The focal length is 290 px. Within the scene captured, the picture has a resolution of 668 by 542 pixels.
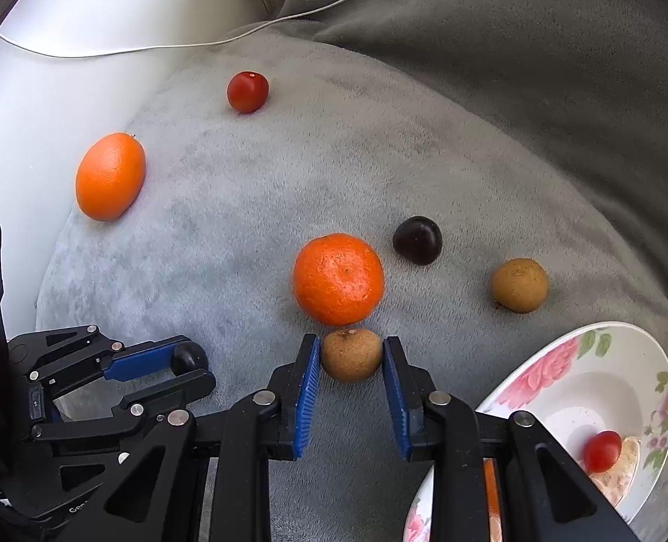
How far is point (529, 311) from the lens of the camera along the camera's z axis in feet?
0.351

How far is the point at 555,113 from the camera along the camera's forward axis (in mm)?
121

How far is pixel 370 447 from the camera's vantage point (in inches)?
4.78

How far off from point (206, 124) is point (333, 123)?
0.110 meters

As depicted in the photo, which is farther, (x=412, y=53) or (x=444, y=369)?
(x=412, y=53)

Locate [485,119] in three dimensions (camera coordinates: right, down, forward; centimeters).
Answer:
(10.6, -10.9, 16.0)

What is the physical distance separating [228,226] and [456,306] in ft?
0.446

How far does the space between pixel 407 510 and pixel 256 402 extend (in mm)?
113

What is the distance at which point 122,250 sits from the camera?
0.183 meters

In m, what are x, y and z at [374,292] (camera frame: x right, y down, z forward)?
(0.017, 0.009, 0.118)

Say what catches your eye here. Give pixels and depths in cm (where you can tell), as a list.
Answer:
- thin white cable (161, 45)
- small red cherry tomato (248, 92): 16.7 cm
- grey plush cushion (235, 267): 15.8 cm
- bright orange mandarin (338, 279): 11.4 cm

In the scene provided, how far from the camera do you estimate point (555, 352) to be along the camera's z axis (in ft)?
0.286

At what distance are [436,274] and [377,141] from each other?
0.279 ft

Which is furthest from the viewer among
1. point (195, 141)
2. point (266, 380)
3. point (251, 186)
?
point (195, 141)

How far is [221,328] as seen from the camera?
0.500 ft

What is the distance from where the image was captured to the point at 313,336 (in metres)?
0.118

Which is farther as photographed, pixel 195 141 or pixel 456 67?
pixel 195 141

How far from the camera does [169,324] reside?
16.0 centimetres
